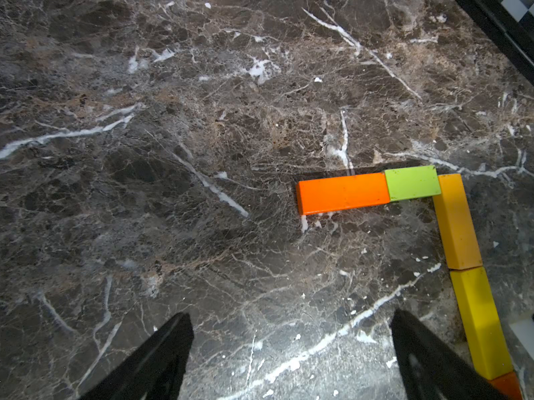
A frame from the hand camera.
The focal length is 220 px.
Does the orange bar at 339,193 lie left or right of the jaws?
right

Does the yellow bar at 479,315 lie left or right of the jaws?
right

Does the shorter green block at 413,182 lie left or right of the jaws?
right

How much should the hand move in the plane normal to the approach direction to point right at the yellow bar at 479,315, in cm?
right by 18.3 cm and down by 10.6 cm

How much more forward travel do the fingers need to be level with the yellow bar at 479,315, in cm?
around 7.9 cm

